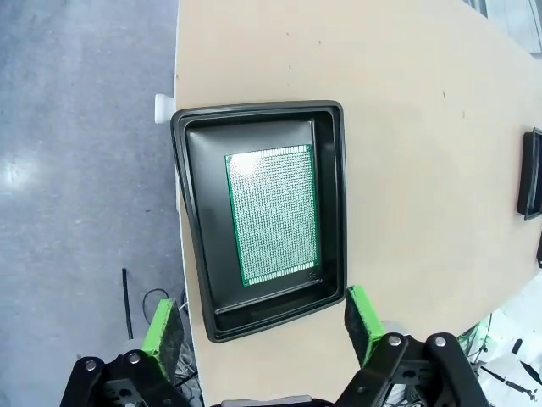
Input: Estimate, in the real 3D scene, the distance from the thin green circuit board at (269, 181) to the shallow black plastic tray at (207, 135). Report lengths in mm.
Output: As the crow flies, the thin green circuit board at (269, 181) to the shallow black plastic tray at (207, 135) is 67 mm.
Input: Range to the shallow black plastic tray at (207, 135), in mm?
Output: The distance from the camera to the shallow black plastic tray at (207, 135) is 233 mm.
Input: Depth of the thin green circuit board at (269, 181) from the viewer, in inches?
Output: Along the camera's viewing axis, the thin green circuit board at (269, 181) is 10.3 in out.
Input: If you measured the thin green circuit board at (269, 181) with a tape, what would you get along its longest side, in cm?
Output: A ruler laid along the thin green circuit board at (269, 181) would read about 11.7 cm.
